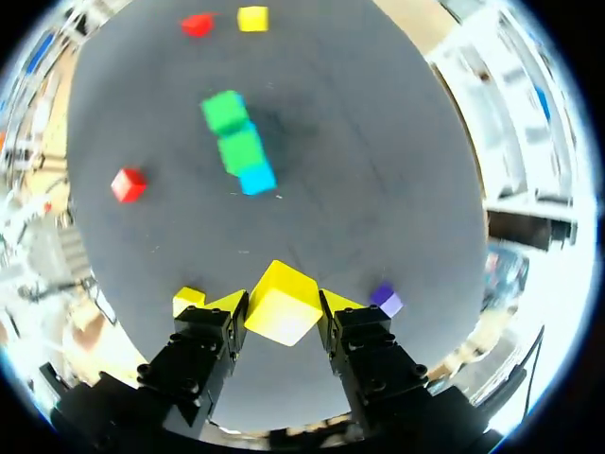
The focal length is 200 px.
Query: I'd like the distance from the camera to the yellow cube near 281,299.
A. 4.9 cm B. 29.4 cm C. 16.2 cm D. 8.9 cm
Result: D
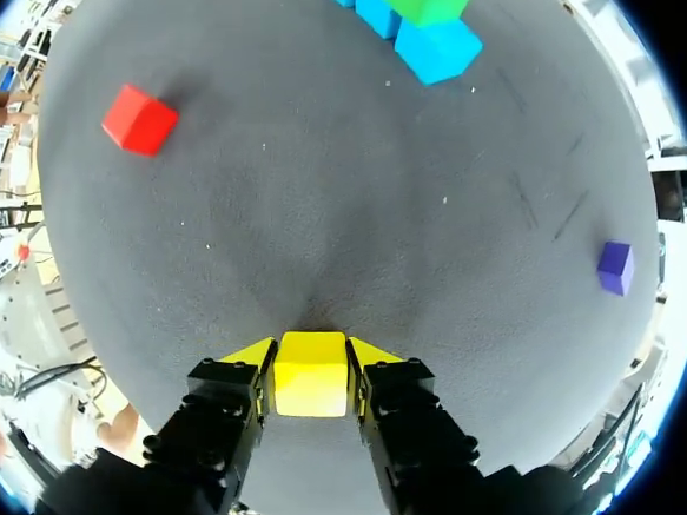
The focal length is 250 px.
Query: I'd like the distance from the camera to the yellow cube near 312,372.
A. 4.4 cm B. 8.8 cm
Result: B
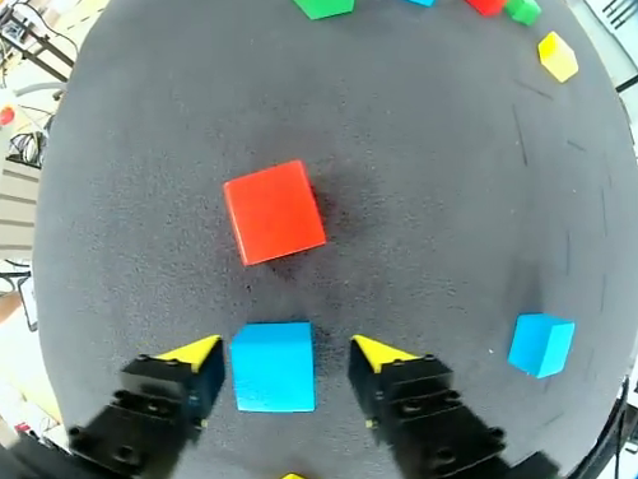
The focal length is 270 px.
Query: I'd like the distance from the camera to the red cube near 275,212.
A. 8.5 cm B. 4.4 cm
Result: A
